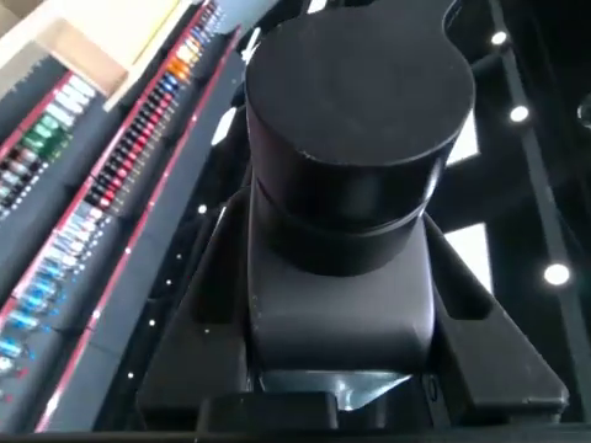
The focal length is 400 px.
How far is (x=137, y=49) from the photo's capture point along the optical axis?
994 millimetres

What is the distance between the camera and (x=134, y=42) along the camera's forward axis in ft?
3.281

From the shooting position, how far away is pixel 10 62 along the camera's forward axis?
668 millimetres

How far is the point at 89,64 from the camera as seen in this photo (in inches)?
36.11

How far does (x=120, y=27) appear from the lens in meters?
0.993

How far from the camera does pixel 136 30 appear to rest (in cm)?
102.3

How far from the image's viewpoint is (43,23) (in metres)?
0.706

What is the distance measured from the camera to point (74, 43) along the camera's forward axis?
88.0 centimetres
